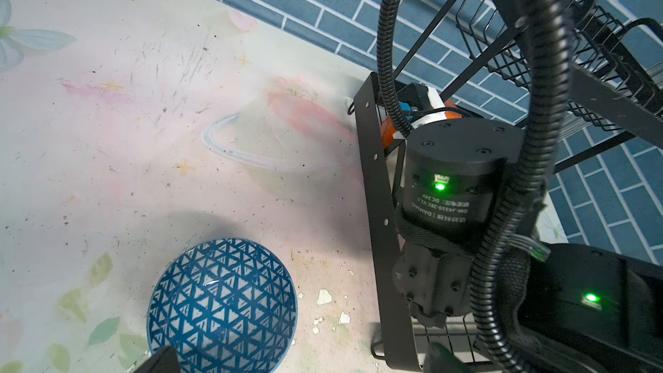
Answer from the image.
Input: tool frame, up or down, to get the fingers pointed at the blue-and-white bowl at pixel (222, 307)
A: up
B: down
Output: B
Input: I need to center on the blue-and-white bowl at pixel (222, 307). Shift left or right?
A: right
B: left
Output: B
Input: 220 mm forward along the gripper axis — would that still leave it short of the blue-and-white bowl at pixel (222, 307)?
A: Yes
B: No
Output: B
